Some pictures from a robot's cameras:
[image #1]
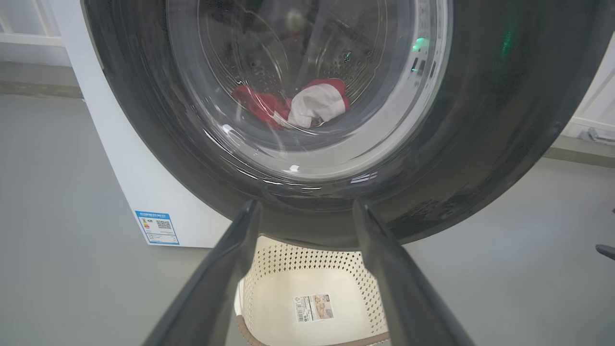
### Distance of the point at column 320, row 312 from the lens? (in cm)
approximately 47.6 centimetres

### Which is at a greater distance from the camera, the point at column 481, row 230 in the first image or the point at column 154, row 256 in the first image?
the point at column 481, row 230 in the first image

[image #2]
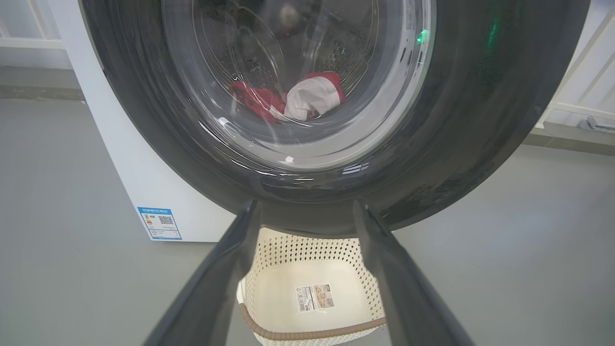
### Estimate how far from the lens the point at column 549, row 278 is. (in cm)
approximately 64.1 centimetres

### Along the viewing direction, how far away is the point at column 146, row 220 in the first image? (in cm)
approximately 44.2 centimetres

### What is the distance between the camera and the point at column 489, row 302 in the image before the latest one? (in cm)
approximately 57.1 centimetres

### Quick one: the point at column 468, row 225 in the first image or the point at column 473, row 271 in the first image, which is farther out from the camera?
the point at column 468, row 225 in the first image

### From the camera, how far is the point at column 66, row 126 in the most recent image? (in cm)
approximately 76.2 centimetres

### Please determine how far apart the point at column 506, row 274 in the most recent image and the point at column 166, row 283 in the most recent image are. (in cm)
approximately 85.1 centimetres

